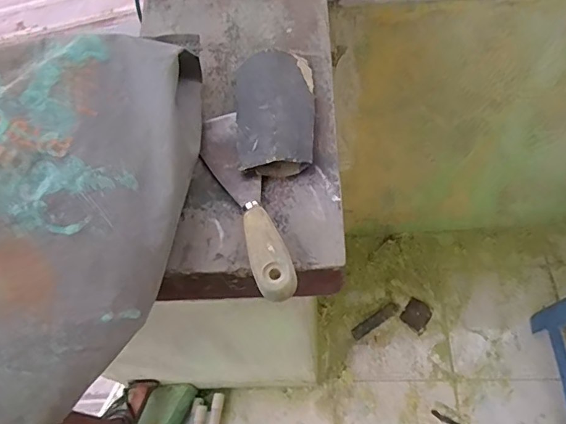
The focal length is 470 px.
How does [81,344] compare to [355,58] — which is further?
[355,58]

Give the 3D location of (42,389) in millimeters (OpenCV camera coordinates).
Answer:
(-148, 109, 293)

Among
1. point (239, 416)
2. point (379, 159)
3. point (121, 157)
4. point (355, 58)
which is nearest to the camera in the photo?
point (121, 157)

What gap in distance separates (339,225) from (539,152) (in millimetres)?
838

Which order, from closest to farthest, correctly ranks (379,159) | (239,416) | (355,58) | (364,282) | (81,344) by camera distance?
(81,344) → (355,58) → (379,159) → (239,416) → (364,282)

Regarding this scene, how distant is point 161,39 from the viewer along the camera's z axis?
0.472 metres

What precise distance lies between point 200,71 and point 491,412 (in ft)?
3.468

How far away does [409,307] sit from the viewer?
125.7cm

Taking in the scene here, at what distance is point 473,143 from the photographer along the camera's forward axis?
102.4cm

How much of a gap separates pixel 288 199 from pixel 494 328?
996 mm

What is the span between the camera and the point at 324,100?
18.42 inches

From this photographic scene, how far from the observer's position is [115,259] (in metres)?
0.340

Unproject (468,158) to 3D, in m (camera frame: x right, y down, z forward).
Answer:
(0.423, -0.123, 1.062)

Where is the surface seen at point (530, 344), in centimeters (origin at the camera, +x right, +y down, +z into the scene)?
(62.1, 33.4, 116.1)

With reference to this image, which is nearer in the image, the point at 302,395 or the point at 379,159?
the point at 379,159

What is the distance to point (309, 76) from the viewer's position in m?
0.479

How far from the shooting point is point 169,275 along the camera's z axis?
395mm

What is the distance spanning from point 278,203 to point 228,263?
0.069m

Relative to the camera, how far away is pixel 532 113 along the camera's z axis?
3.056 ft

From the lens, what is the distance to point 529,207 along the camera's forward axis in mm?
1233

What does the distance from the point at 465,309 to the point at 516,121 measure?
51.9 cm

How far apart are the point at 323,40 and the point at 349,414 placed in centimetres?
94.6
